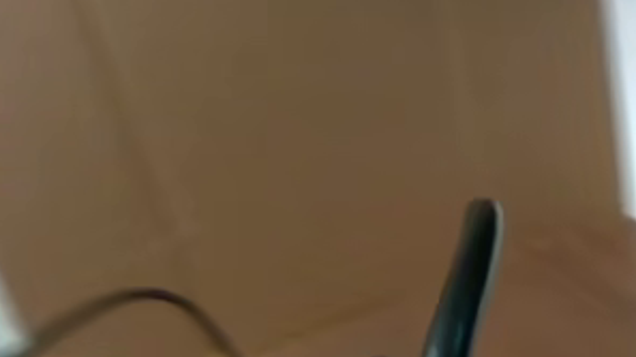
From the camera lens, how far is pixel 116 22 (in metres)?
0.76

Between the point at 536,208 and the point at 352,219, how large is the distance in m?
0.27

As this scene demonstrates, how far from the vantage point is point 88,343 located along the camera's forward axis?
2.872 feet

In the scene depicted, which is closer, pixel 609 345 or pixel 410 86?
pixel 609 345

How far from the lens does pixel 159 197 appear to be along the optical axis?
0.83 meters

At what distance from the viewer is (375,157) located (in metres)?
0.87

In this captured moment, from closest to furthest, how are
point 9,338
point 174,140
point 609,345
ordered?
point 609,345, point 174,140, point 9,338

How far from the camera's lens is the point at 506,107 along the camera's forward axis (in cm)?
89.9

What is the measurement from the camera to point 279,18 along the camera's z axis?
79.4 cm

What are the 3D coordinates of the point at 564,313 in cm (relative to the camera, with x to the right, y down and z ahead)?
(29.9, 16.4, 81.5)

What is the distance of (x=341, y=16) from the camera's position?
81.0cm

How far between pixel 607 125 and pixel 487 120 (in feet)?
0.63

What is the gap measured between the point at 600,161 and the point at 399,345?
1.313 feet

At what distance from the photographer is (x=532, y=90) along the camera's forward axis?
901 millimetres

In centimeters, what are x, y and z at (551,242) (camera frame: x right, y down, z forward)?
(33.9, 9.3, 97.5)

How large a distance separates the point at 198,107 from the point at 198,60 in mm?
53

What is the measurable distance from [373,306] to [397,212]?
0.13m

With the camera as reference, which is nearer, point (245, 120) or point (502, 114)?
point (245, 120)

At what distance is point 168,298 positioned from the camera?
874 millimetres

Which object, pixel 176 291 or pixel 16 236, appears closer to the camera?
pixel 16 236

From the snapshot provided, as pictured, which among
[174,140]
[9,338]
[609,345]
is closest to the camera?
[609,345]

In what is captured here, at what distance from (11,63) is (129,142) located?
0.14m

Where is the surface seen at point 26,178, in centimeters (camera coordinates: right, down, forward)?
(-31.3, 0.0, 79.5)
